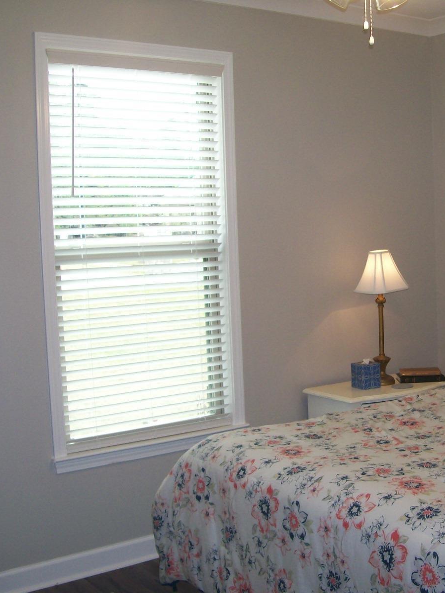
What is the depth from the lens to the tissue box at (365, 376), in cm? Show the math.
Edge pixels: (351, 375), (380, 375)
Real size across the view ~ 15.3 cm
Apparent size = 380 - 351 = 29 px
Focal length ~ 820 px
Distance = focal length * real size / apparent size = 820 * 15.3 / 29 = 432.6 cm
